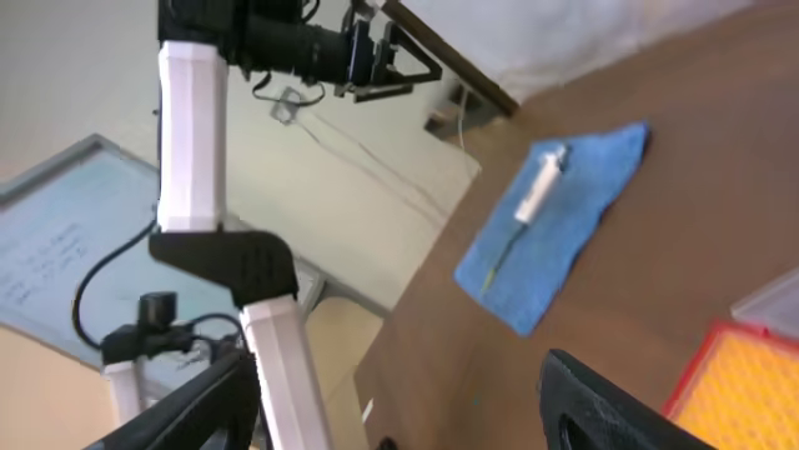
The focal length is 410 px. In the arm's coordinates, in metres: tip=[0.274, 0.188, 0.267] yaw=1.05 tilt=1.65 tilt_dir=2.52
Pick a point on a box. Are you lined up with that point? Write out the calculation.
Box: at (749, 381)
Where the gripper would land if it went straight down: below the image
Offset right in the image ≈ 0.042 m
Offset up in the image ≈ 0.101 m
Image right, in the arm's axes = (cos(yaw), sin(yaw)) = (cos(1.05), sin(1.05)) = (0.498, 0.867)
Image up, in the arm's axes = (-sin(yaw), cos(yaw)) = (-0.867, 0.498)
Move = offset right * image right + offset up * image up = 0.042 * (0.498, 0.867) + 0.101 * (-0.867, 0.498) = (-0.067, 0.087) m
Goal = tip + move = (0.274, 0.188) + (-0.067, 0.087) = (0.207, 0.275) m
Length of the move = sqrt((-0.067)^2 + 0.087^2) = 0.110 m
Lined up (within 0.02 m)? 0.110 >= 0.02, so no
